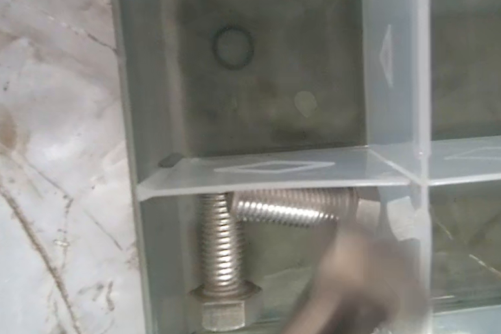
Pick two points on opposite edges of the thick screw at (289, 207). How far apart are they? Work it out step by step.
Physical size ≈ 4.1 cm
Endpoints: (231, 207), (355, 207)
Size in the image = 355 − 231 = 124 px
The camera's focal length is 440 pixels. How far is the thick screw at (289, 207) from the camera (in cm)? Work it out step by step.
Depth = focal length × physical size ÷ size in the image = 440 × 4.1 ÷ 124 = 14.5 cm
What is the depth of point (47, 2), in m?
0.16
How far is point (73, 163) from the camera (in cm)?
16.4
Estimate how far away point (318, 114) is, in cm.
16.7
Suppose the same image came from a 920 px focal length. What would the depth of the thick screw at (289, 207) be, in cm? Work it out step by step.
Depth = focal length × physical size ÷ size in the image = 920 × 4.1 ÷ 124 = 30.4 cm
